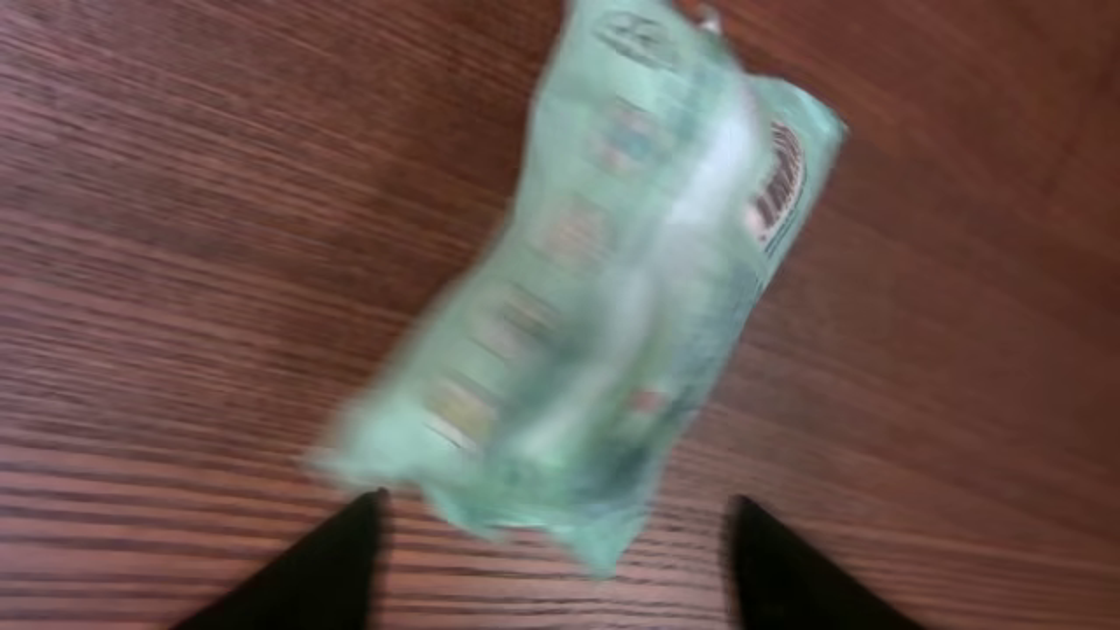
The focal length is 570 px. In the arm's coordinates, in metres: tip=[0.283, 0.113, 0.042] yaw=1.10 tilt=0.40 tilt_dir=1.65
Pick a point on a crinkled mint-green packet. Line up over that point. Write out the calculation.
Crinkled mint-green packet: at (518, 417)
Where the gripper would land: (505, 442)
Error right in the image ≈ 0.004 m
Error up in the image ≈ 0.005 m
Image right, in the arm's axes = (cos(yaw), sin(yaw)) = (cos(1.10), sin(1.10)) = (0.454, 0.891)
Image up, in the arm's axes = (-sin(yaw), cos(yaw)) = (-0.891, 0.454)
Move = error right · image right + error up · image up = 0.004 · (0.454, 0.891) + 0.005 · (-0.891, 0.454) = (-0.003, 0.006) m
Target = tip + move = (0.283, 0.113) + (-0.003, 0.006) = (0.280, 0.119) m
Length of the move = √((-0.003)² + 0.006²) = 0.007 m
Lined up before moving (within 0.02 m)? 0.007 < 0.02, so yes
